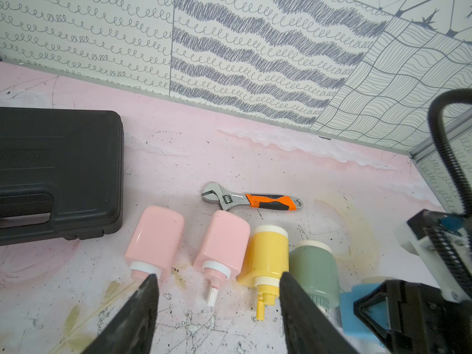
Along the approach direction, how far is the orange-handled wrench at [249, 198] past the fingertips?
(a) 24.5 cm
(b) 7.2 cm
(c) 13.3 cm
a
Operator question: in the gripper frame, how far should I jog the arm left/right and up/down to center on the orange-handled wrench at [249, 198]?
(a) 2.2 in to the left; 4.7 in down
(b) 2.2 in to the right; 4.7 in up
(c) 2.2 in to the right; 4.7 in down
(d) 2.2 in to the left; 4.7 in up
c
